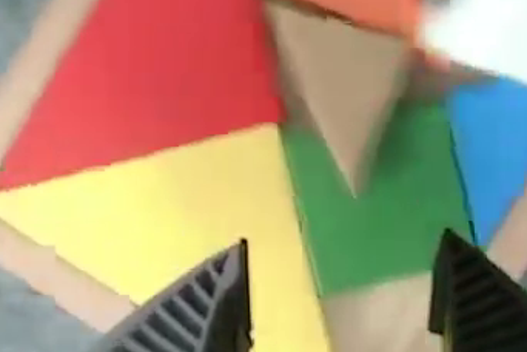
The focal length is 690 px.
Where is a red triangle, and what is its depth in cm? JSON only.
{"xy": [167, 67], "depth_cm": 16.1}
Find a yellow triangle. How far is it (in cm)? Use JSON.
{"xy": [136, 221], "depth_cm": 16.1}
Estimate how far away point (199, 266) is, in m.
0.12
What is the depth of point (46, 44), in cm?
16.4
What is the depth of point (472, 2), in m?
0.09
